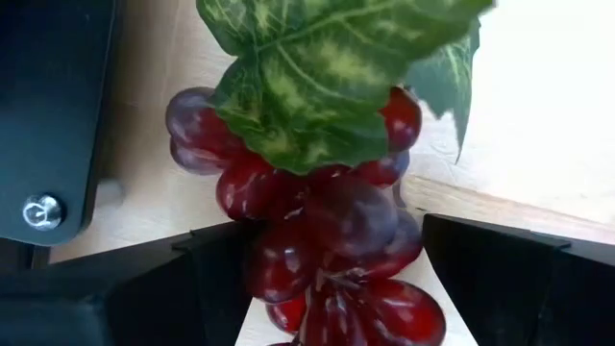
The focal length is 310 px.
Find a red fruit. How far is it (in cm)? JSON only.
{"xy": [282, 259], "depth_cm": 7.7}
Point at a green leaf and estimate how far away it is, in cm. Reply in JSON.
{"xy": [325, 52], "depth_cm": 5.1}
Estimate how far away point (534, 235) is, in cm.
6.6
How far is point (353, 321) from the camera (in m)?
0.08
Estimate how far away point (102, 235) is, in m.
0.10
